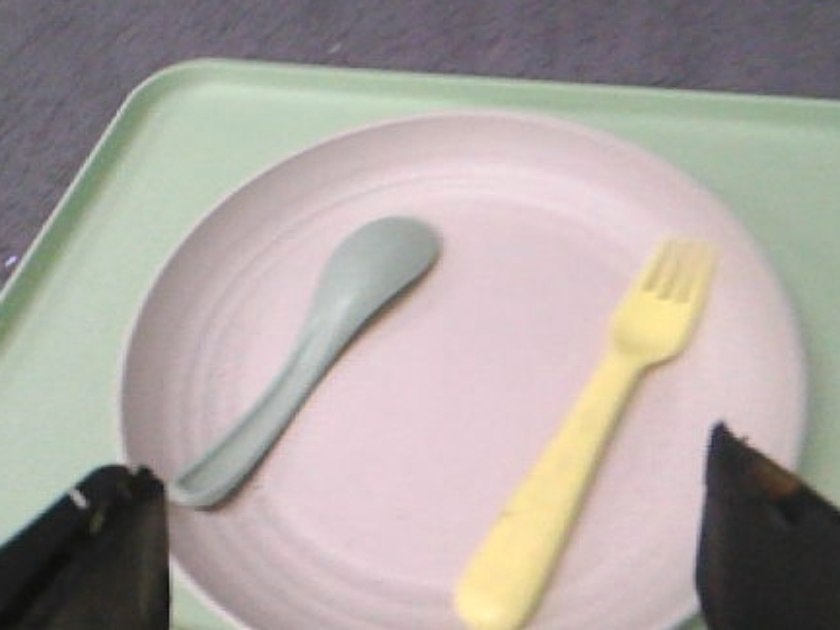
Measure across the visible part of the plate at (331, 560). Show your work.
Physical size: about 21.9 cm
Opposite edges: (121, 403), (804, 403)
Size in pixels = 804 - 121 = 683 px
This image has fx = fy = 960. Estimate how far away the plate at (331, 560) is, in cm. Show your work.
Distance = focal length * physical size / size in pixels = 960 * 21.9 / 683 = 30.8 cm
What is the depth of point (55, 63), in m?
0.51
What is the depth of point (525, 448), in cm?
32.2
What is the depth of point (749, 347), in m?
0.32
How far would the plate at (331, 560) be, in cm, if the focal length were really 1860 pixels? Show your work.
Distance = focal length * physical size / size in pixels = 1860 * 21.9 / 683 = 59.6 cm
